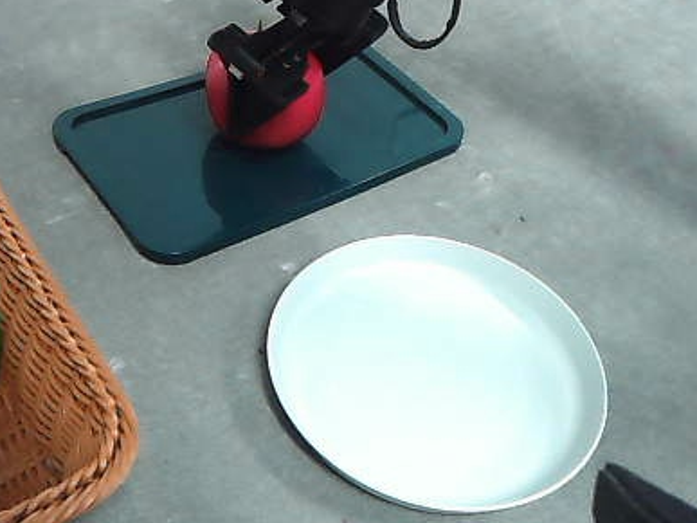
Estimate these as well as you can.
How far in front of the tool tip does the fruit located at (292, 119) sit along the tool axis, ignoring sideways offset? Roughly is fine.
44 cm

